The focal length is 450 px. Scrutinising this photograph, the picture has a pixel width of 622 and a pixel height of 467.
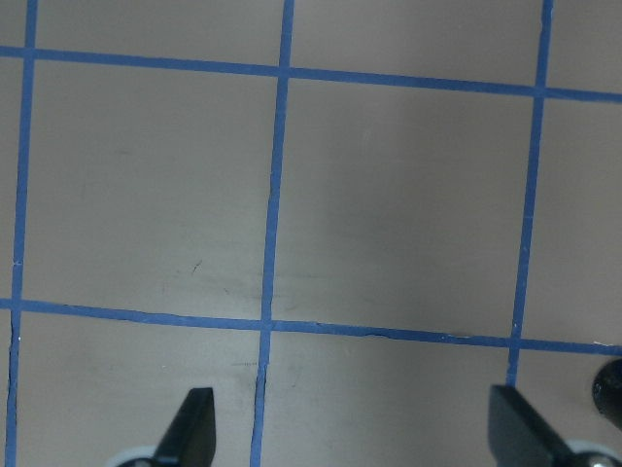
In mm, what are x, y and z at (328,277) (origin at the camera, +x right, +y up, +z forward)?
(12, -43, 430)

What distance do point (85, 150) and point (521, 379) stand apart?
1.550ft

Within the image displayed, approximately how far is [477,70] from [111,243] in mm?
383

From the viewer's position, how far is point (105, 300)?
0.432 metres

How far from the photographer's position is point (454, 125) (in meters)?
0.422

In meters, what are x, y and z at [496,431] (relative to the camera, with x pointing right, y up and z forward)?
(0.056, -0.062, 0.140)

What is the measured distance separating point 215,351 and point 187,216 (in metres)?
0.133

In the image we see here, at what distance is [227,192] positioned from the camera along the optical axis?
426 mm

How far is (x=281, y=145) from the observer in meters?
0.423

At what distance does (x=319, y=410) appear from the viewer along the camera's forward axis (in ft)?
1.435

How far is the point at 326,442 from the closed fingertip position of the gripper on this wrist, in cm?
31.5

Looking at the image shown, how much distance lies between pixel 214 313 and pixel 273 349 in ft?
0.219

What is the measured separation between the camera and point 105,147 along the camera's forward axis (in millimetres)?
424

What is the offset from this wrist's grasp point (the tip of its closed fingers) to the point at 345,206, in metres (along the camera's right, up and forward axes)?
(0.017, 0.083, 0.266)

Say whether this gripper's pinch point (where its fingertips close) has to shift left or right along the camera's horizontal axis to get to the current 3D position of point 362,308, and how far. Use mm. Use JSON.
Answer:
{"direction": "right", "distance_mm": 34}

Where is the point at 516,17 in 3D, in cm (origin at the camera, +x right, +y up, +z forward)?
(18.7, 20.0, 41.6)

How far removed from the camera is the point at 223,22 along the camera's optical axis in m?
0.418

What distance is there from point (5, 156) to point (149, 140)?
13.9 centimetres

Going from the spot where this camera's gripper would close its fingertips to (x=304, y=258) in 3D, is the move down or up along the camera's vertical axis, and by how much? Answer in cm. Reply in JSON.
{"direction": "up", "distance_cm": 3.4}

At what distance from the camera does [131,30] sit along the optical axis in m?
0.418

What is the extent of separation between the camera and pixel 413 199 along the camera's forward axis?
1.398 feet

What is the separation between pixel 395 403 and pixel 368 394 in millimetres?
27
